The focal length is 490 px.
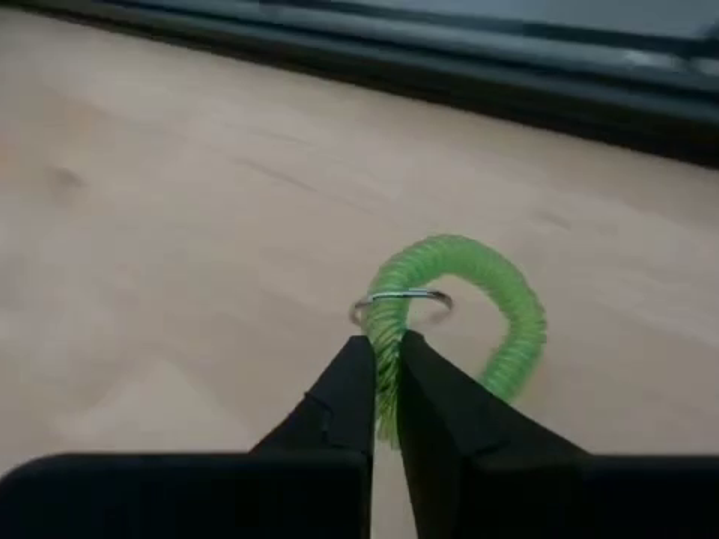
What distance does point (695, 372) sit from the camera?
0.420 feet

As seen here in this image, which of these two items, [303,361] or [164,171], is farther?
[164,171]

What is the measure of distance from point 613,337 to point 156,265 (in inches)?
6.66

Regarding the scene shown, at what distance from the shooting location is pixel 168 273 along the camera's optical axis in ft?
0.64

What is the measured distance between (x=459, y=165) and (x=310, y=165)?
6.1cm

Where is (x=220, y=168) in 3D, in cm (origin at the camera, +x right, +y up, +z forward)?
(-6.3, 4.6, 21.5)

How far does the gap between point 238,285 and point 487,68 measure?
129 millimetres

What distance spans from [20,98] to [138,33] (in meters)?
0.11

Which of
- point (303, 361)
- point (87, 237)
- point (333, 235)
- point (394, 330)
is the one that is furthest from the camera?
point (87, 237)

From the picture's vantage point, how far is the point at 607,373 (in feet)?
0.44

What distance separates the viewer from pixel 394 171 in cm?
18.7

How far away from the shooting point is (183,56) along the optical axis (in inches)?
10.64

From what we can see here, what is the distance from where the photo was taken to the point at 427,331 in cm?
15.1

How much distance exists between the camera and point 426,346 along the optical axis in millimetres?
97

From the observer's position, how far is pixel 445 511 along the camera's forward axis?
6.8 cm

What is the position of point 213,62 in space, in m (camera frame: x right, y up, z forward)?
(-0.080, 0.113, 0.258)

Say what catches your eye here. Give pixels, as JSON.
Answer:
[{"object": "metal ring", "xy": [399, 304]}, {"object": "green spring keychain", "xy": [481, 300]}]

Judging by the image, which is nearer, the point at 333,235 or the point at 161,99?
the point at 333,235
